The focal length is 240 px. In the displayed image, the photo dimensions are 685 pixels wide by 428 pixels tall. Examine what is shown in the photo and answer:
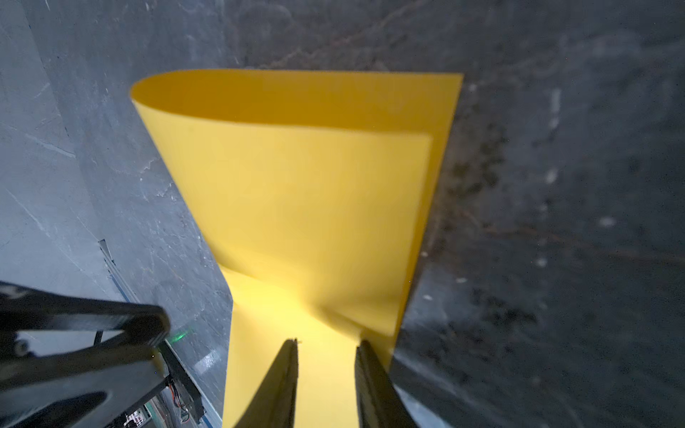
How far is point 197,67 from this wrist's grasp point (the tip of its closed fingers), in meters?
0.127

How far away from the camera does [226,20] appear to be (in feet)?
0.290

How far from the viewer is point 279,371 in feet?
0.247

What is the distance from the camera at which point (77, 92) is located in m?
0.257

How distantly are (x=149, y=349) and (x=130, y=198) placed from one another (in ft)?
0.737

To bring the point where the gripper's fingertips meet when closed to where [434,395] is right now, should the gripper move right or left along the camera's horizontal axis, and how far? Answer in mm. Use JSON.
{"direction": "right", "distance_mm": 37}

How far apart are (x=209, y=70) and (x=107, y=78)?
6.18 inches

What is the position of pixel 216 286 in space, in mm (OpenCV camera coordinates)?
(-79, 48, 172)

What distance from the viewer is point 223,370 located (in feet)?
0.729

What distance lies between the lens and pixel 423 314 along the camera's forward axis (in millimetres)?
74

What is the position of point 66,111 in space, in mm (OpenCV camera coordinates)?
(-350, -130, 321)

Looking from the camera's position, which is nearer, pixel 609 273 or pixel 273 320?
pixel 609 273

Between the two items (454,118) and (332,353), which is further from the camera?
(332,353)

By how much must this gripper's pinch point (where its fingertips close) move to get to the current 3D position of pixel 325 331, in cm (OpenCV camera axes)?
(0.0, -0.4, 0.8)

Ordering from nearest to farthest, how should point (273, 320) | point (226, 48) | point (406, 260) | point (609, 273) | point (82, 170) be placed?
point (609, 273) < point (406, 260) < point (226, 48) < point (273, 320) < point (82, 170)

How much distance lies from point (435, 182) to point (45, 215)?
673 mm

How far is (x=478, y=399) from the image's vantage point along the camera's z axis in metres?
0.071

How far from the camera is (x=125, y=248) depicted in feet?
1.156

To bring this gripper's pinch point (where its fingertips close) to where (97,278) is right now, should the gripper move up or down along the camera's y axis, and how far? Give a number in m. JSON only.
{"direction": "down", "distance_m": 0.085}

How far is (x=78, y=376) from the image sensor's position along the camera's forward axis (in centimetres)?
7.2

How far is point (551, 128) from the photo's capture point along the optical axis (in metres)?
0.045

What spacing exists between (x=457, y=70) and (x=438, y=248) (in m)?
0.040

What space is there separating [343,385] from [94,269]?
0.682 m

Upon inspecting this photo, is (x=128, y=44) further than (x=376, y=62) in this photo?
Yes

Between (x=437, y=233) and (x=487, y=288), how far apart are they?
0.017m

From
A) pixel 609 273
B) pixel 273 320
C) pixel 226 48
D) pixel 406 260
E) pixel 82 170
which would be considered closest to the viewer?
pixel 609 273

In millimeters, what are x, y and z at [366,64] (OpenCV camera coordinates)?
(10, -36, 62)
